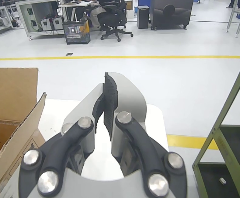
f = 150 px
(1) Given point (25, 124) and point (2, 7), return the one closer to the camera.
Solution: point (25, 124)
(2) Can you estimate how far point (25, 124) is from point (227, 47) (meters)? A rough figure will do.
Solution: 3.0
(3) Compare the depth of point (194, 95) and point (227, 47); which is closer to the camera?
Solution: point (194, 95)
(4) What depth does the camera see point (105, 148) at (meters)? A rough figure will do.
Solution: 0.4
(5) Say how far point (194, 95) is from point (2, 7). In meters, please. A rough figure will do.
Solution: 5.4
